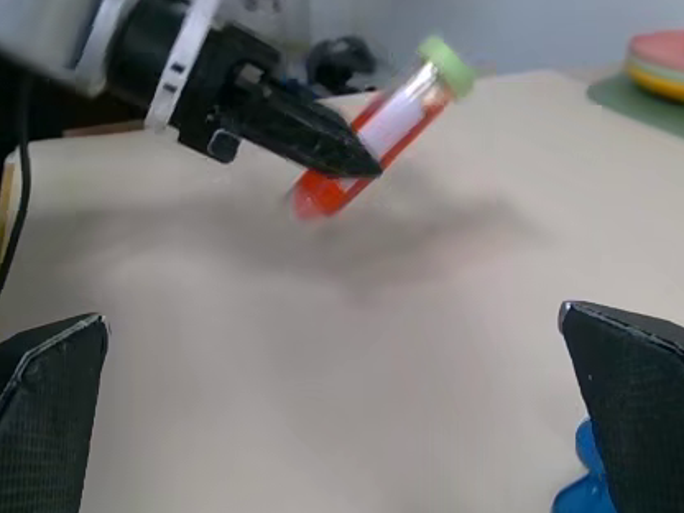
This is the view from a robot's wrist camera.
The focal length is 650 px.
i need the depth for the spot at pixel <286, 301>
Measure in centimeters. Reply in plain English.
About 36.2 centimetres.
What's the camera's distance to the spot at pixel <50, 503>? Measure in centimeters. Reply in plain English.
7.0 centimetres.
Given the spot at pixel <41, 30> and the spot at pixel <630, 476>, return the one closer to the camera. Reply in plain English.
the spot at pixel <630, 476>
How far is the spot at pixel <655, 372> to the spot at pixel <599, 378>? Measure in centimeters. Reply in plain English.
Somewhere around 1.4 centimetres.
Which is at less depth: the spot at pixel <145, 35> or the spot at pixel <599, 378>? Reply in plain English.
The spot at pixel <599, 378> is nearer.
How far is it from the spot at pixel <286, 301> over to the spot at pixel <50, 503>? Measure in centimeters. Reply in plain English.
That's roughly 29.2 centimetres.
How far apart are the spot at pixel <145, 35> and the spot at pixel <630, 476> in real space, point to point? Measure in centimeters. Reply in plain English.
Straight line: 29.3 centimetres.
